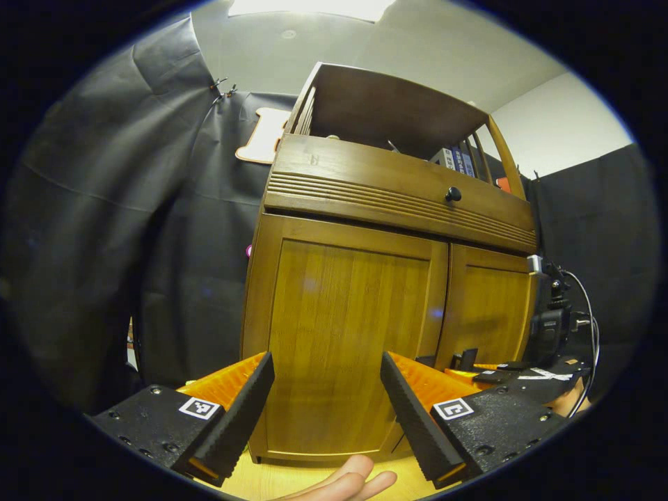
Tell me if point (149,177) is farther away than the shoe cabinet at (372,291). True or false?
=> true
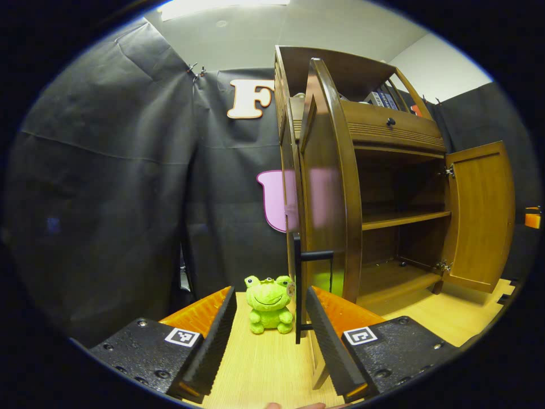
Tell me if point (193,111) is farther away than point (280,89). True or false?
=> true
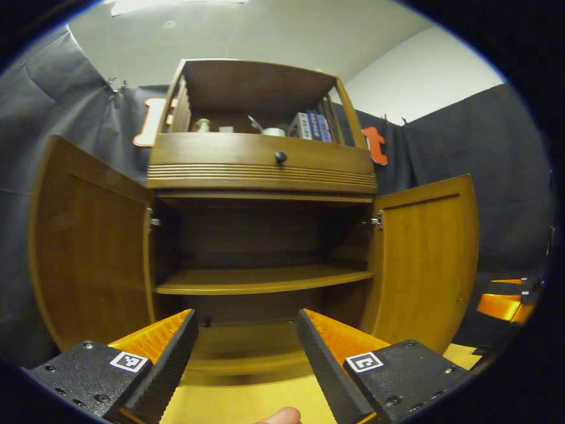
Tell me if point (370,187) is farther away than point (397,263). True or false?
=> true
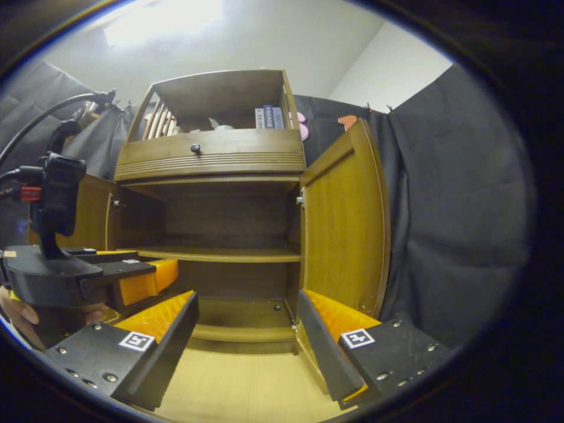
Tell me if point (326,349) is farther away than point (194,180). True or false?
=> false
